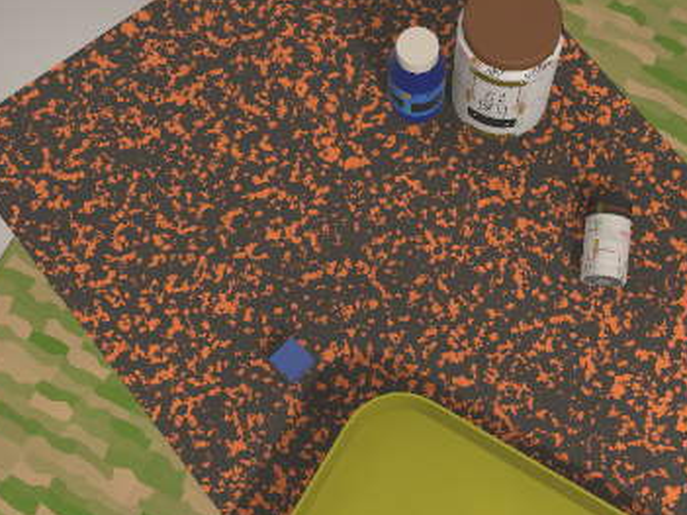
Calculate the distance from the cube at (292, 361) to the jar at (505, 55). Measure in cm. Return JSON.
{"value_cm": 26.1}
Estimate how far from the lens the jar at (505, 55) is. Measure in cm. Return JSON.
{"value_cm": 88.4}
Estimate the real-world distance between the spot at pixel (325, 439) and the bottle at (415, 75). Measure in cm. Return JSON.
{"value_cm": 26.4}
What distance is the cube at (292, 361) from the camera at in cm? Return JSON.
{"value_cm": 95.5}
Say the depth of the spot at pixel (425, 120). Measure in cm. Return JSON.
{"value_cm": 101.9}
